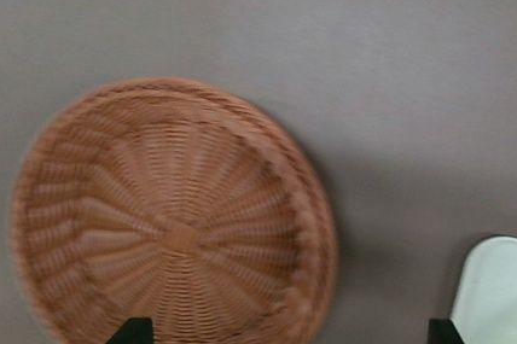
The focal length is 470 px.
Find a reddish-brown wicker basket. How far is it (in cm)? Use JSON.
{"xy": [169, 205], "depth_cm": 43.7}
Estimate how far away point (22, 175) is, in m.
0.402
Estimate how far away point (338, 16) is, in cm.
41.5
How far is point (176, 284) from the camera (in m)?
0.451
